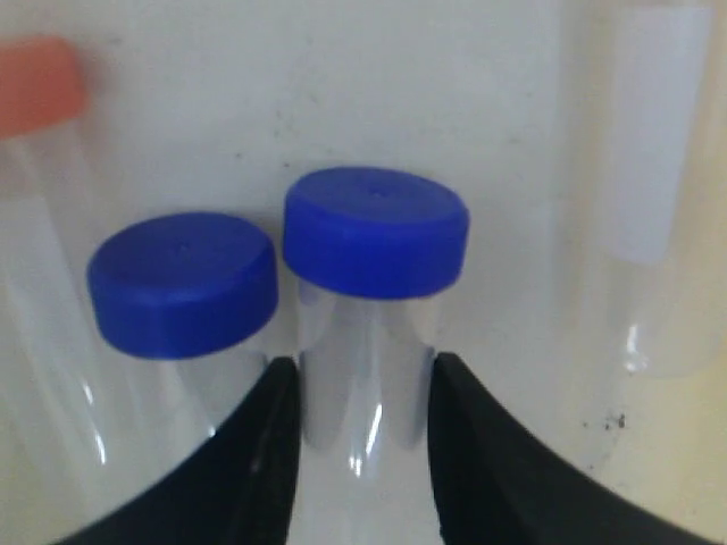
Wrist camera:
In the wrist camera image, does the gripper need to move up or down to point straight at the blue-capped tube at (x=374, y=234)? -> up
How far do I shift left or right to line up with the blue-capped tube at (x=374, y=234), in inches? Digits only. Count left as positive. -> -0.1
